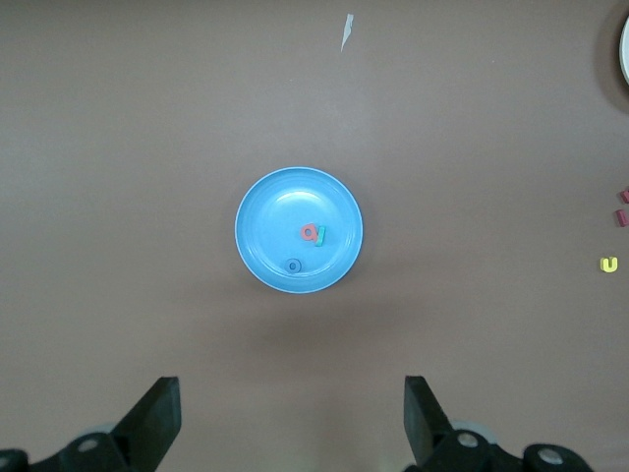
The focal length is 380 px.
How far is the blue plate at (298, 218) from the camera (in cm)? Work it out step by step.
Real span ≈ 19.7 cm
Edge pixels: (235, 230), (362, 230)
Apparent span = 362 - 235 = 127 px
Depth = focal length × real span / apparent span = 380 × 19.7 / 127 = 58.9 cm
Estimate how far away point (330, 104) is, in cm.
58.4
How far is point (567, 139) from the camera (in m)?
0.59
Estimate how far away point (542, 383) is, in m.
0.66
